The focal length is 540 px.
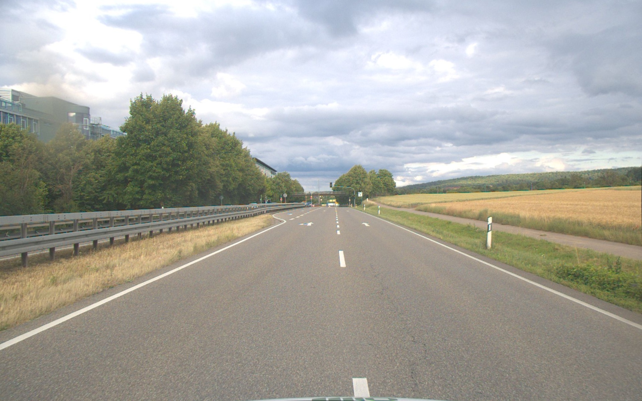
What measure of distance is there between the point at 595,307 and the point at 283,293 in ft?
15.4

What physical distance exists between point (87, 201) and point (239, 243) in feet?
156

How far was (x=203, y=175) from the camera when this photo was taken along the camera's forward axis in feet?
222

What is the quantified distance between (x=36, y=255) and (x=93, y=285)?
687 cm

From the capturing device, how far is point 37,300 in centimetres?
804

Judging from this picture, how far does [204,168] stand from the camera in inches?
2709

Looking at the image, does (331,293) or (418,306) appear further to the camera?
(331,293)

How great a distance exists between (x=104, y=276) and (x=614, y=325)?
8872 millimetres

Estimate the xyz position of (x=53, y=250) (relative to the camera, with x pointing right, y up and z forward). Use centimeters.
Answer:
(-721, -135, 1428)

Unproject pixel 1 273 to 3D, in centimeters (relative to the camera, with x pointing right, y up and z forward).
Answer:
(-691, -156, 1148)

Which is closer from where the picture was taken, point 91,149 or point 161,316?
point 161,316

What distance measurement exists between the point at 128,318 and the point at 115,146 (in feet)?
226

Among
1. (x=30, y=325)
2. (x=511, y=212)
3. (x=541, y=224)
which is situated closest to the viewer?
(x=30, y=325)

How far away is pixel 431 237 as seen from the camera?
21727 mm

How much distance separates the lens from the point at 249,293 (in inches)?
341

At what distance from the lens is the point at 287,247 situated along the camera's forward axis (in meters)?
17.4

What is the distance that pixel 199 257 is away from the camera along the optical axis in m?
14.1

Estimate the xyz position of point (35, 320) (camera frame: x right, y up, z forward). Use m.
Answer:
(-3.64, -1.48, 6.77)

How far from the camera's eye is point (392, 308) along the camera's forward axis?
25.0 feet

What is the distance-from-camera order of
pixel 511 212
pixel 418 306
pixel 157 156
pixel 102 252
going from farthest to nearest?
1. pixel 157 156
2. pixel 511 212
3. pixel 102 252
4. pixel 418 306

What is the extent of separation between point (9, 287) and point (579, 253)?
762 inches

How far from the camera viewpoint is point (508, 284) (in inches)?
387
